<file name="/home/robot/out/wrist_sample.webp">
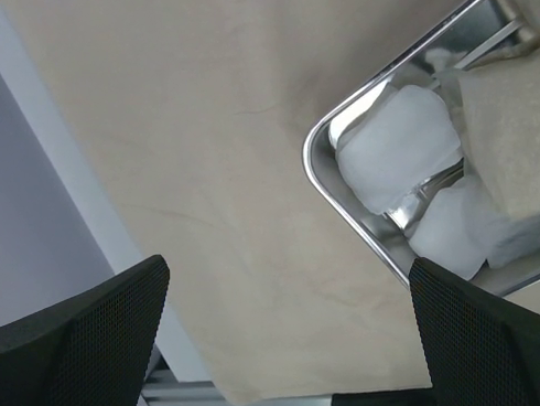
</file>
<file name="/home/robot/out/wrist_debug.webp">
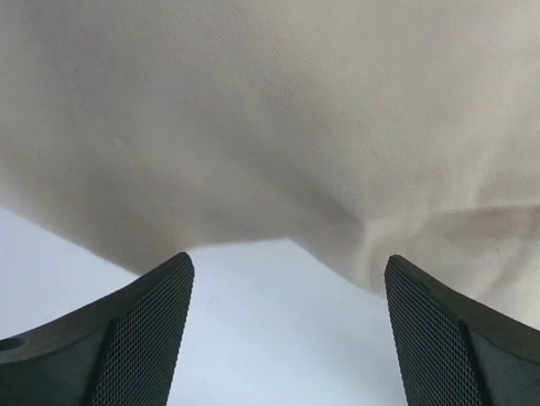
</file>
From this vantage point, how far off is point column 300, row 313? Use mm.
257 mm
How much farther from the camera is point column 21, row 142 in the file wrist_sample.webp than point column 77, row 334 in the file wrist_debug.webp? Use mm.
281 mm
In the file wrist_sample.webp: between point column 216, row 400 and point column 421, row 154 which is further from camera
Point column 216, row 400
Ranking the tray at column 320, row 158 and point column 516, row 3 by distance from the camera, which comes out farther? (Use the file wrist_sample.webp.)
The tray at column 320, row 158
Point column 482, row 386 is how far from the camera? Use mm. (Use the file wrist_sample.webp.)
91 mm
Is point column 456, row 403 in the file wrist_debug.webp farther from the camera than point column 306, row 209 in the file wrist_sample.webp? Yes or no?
No
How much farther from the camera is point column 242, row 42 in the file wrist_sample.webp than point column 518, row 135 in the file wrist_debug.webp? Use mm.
146 mm
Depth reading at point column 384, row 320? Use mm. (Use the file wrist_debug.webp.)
265 mm
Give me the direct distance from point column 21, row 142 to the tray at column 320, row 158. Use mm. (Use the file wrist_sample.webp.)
252 mm
